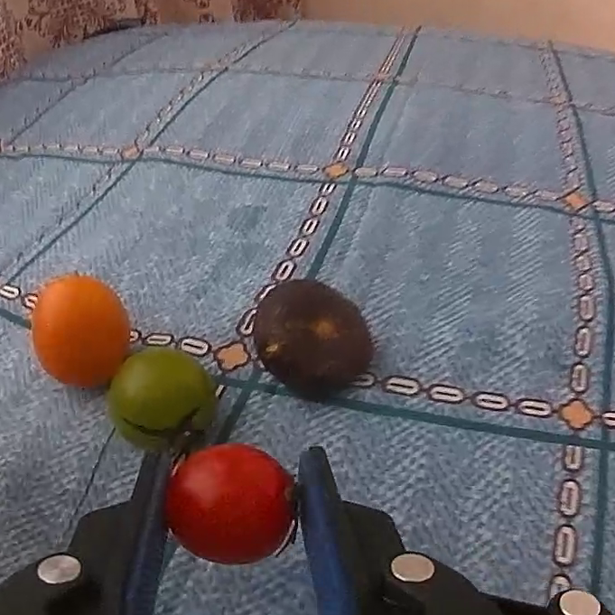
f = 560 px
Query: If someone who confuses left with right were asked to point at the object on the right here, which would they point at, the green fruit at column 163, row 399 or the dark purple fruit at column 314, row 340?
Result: The green fruit.
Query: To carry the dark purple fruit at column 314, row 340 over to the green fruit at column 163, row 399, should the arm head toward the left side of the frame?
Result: Yes.
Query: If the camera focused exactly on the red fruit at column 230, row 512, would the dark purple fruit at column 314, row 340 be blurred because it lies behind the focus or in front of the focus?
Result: Behind the focus.
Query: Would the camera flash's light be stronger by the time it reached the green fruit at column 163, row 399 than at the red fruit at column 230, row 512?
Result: No.
